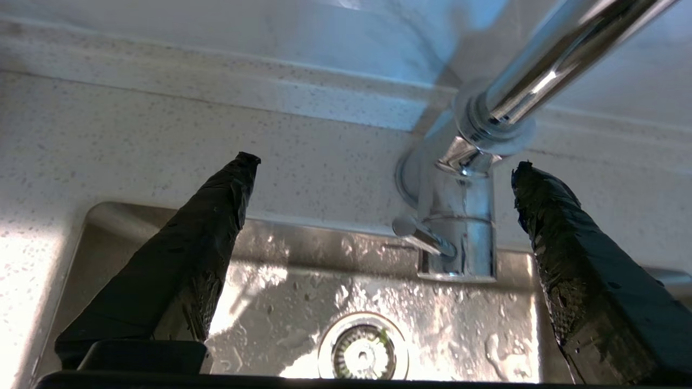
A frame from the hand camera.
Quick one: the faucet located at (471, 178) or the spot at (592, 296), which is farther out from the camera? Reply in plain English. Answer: The farther one is the faucet located at (471, 178).
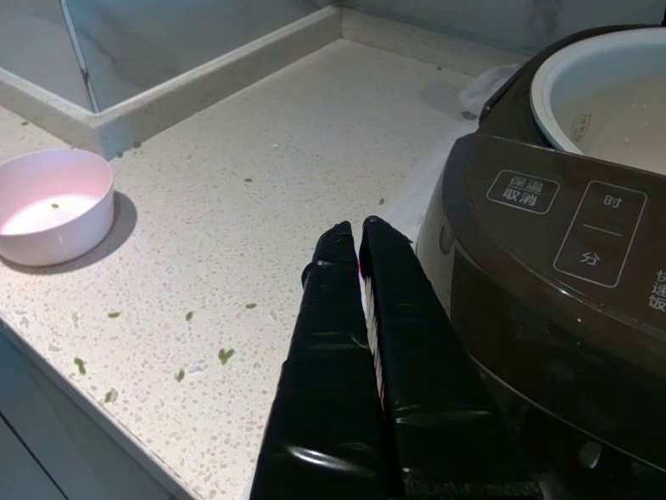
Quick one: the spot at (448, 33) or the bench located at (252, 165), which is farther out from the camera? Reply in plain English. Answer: The farther one is the spot at (448, 33).
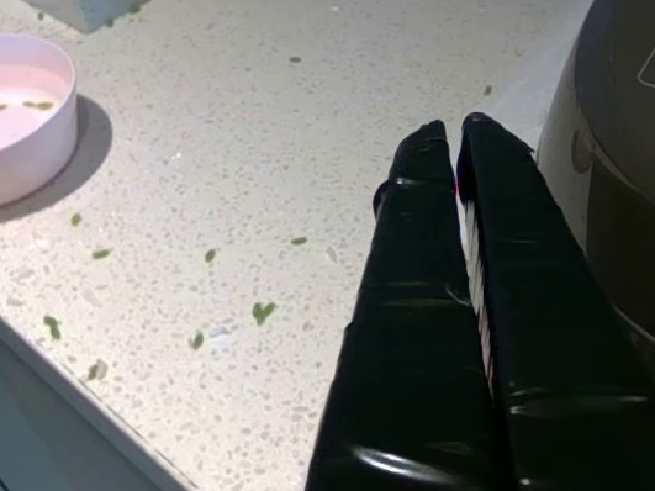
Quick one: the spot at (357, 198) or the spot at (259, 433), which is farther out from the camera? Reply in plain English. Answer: The farther one is the spot at (357, 198).
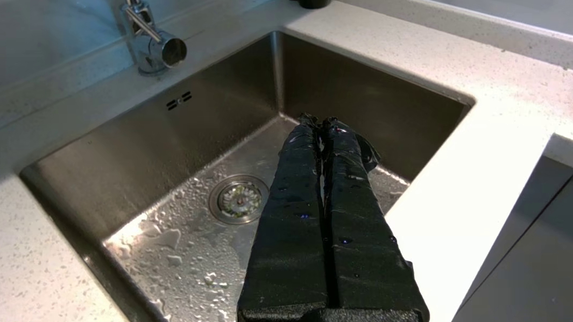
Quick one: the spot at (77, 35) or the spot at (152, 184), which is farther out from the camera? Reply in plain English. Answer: The farther one is the spot at (152, 184).
